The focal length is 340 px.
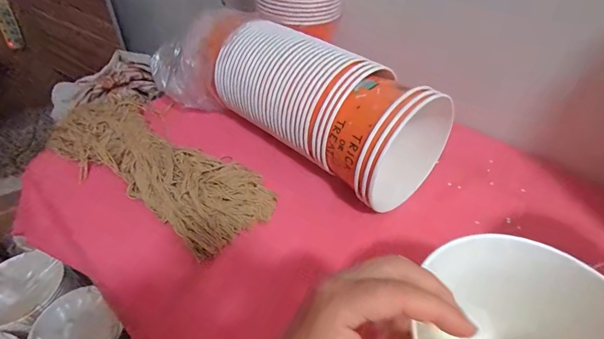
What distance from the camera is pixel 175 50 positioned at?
585 millimetres

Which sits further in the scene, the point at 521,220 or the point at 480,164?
the point at 480,164

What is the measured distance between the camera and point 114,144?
50.1 centimetres

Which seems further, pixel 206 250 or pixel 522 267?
pixel 206 250

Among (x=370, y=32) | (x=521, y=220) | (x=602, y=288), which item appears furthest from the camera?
(x=370, y=32)

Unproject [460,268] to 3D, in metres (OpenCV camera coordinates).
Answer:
(0.126, 0.079, 0.275)

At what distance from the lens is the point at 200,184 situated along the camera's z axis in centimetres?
43.8

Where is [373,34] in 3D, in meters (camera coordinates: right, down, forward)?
(0.140, -0.267, 0.678)

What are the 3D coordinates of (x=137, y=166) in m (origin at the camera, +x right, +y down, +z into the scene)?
(-0.226, -0.004, 0.473)

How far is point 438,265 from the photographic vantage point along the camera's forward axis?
275 millimetres

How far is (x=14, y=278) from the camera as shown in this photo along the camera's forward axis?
739mm

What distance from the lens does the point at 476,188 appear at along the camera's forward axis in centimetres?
51.2

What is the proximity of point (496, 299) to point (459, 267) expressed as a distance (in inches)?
1.40

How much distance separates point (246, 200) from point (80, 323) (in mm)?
472

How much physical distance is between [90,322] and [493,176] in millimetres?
759

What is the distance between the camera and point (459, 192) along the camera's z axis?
510mm

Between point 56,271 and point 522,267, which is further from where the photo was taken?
point 56,271

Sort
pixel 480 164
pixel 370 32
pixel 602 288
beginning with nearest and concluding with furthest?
pixel 602 288 → pixel 480 164 → pixel 370 32

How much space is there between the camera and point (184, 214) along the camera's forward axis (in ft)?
1.350

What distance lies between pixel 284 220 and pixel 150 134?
9.08 inches

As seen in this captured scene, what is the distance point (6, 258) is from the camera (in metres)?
0.750

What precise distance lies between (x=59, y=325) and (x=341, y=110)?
26.08 inches

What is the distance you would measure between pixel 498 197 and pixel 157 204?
0.471 m
